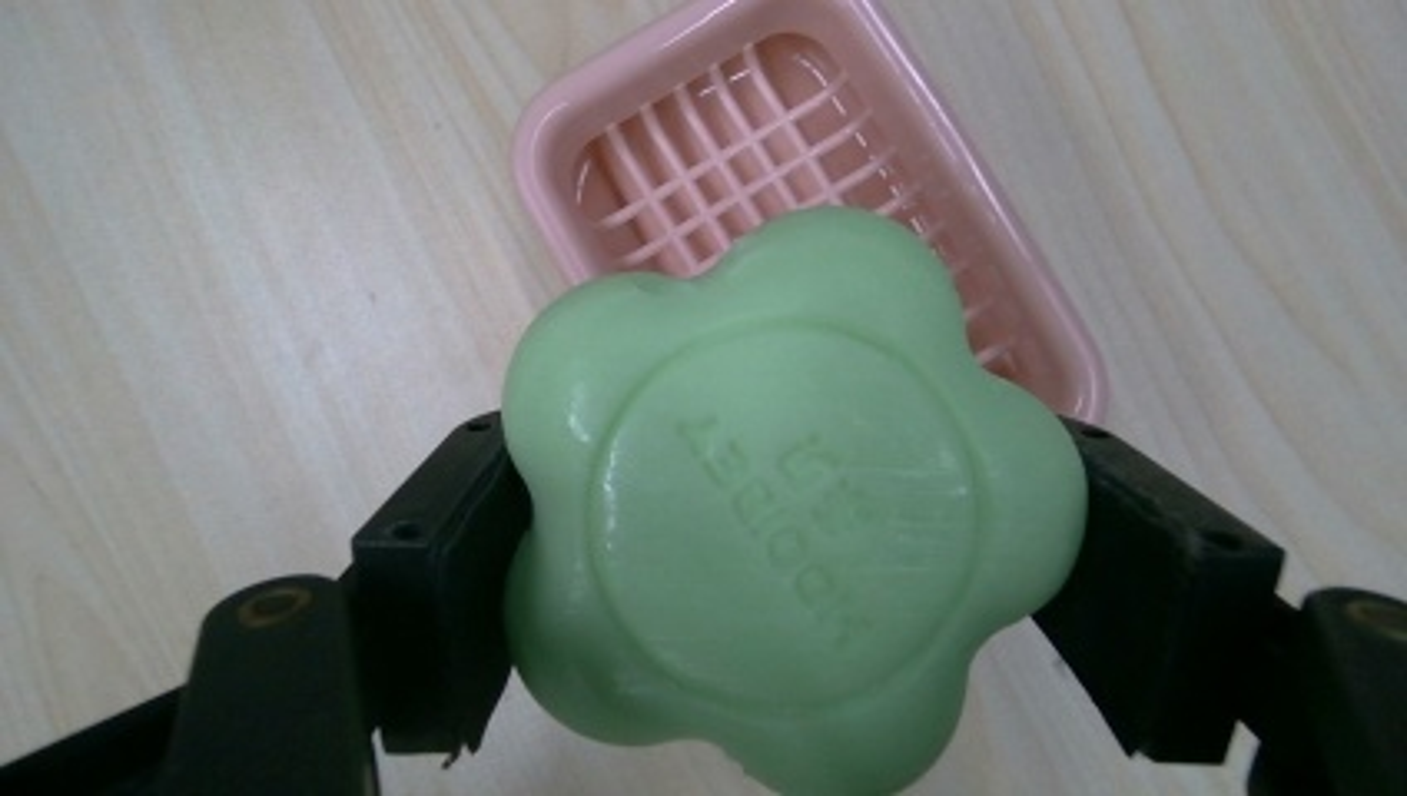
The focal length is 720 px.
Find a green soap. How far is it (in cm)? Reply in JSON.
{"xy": [808, 489], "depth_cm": 7.0}
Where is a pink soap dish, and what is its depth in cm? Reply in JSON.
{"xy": [758, 111], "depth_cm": 15.9}
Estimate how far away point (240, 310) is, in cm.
18.0
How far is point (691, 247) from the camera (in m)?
0.161
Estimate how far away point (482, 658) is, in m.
0.074
